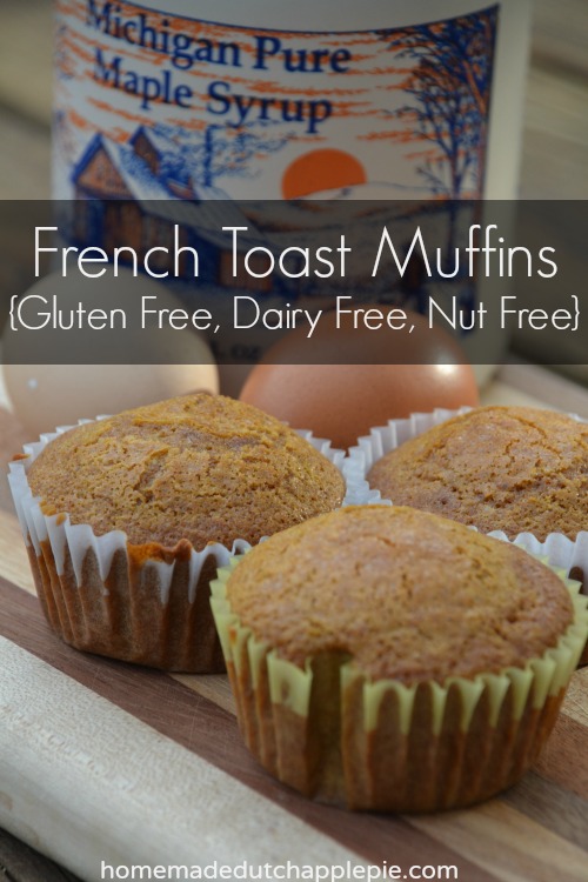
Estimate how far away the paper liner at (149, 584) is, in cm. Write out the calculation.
Edge pixels: (26, 446), (221, 670)
Real size ~ 6.0 cm
Apparent size = sqrt((221 - 26)**2 + (670 - 446)**2) = 297 px
Focal length ~ 4950 px
Depth = focal length * real size / apparent size = 4950 * 6.0 / 297 = 100.0 cm
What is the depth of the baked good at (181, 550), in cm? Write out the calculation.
Edge pixels: (8, 485), (345, 485)
Real size ~ 6.8 cm
Apparent size = 345 - 8 = 337 px
Depth = focal length * real size / apparent size = 4950 * 6.8 / 337 = 99.9 cm
